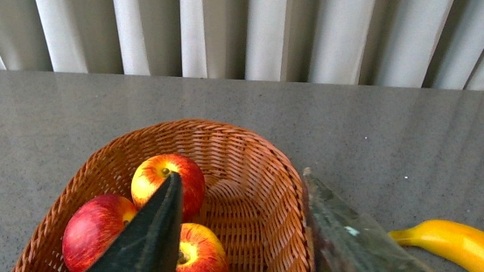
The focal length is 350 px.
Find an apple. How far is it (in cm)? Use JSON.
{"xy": [98, 222], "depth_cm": 27.9}
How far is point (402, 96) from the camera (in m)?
0.638
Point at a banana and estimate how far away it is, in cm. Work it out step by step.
Pixel: (462, 244)
Edge pixels: (440, 256), (456, 222)
Size in the image = sqrt((456 - 440)^2 + (256 - 222)^2) = 38 px
Actual size: about 3.8 cm
Depth = focal length * actual size / size in the image = 350 * 3.8 / 38 = 35.0 cm
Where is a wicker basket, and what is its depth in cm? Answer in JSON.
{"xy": [252, 209], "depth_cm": 38.9}
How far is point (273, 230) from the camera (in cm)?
34.1
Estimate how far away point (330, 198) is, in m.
0.088
